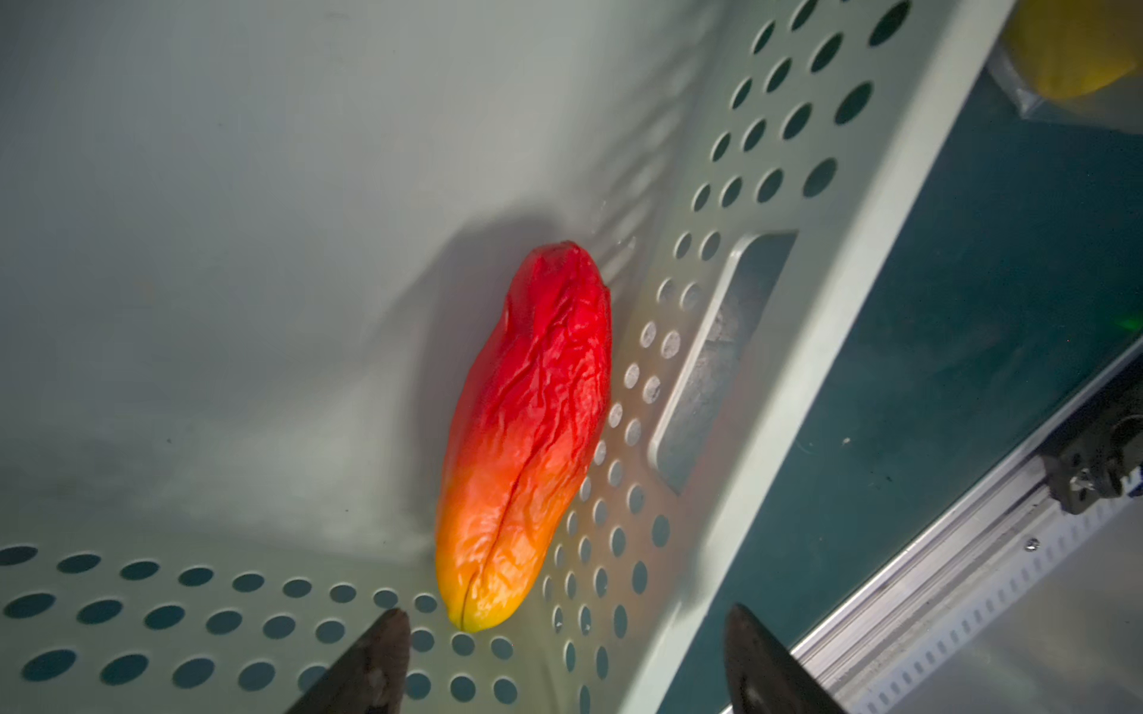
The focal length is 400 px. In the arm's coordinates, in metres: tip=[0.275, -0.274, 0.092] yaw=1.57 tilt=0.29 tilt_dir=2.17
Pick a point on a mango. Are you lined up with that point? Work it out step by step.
Mango: at (525, 434)
Going straight down, the gripper lands at: (538, 521)
Offset right in the image ≈ -0.003 m
Offset up in the image ≈ 0.028 m
Image right, in the arm's axes = (cos(yaw), sin(yaw)) = (cos(1.57), sin(1.57)) = (0.001, 1.000)
Image up, in the arm's axes = (-sin(yaw), cos(yaw)) = (-1.000, 0.001)
Move = offset right * image right + offset up * image up = -0.003 * (0.001, 1.000) + 0.028 * (-1.000, 0.001) = (-0.028, -0.003) m
New position = tip + move = (0.275, -0.274) + (-0.028, -0.003) = (0.247, -0.277) m
Length of the move = sqrt((-0.028)^2 + (-0.003)^2) = 0.028 m
Lined up (within 0.02 m)? 0.028 >= 0.02, so no
